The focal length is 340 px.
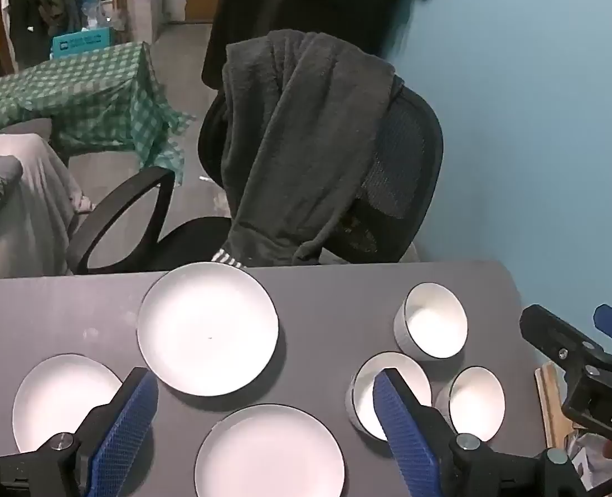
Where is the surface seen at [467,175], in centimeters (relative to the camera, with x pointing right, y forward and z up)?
(35.0, 66.9, 16.0)

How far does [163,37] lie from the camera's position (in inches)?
76.19

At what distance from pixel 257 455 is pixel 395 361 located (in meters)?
0.191

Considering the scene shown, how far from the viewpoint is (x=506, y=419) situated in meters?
0.409

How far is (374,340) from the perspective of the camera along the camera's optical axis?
429 mm

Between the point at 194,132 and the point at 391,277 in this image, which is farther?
the point at 194,132

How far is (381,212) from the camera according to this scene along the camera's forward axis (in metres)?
0.551

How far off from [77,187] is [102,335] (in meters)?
1.065

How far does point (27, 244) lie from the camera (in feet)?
2.406

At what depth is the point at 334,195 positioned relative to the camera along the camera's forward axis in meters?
0.560

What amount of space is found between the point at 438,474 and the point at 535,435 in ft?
1.798

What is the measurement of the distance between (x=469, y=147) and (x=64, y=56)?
171.2 cm

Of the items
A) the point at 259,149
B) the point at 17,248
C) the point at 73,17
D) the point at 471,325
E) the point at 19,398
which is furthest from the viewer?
the point at 73,17

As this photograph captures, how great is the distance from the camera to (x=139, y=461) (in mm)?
287

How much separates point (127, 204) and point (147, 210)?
644 millimetres

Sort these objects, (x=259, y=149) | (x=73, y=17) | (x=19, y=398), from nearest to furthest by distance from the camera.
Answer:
1. (x=19, y=398)
2. (x=259, y=149)
3. (x=73, y=17)

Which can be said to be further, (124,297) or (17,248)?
(17,248)

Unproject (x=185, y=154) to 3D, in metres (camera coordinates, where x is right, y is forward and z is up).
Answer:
(-0.502, 1.363, 0.413)

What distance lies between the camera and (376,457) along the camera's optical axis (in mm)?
349

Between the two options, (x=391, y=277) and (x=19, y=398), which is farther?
(x=391, y=277)

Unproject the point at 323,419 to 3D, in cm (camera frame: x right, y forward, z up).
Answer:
(2.4, 36.3, -19.7)

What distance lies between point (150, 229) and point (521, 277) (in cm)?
72.5

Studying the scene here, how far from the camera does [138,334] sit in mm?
331
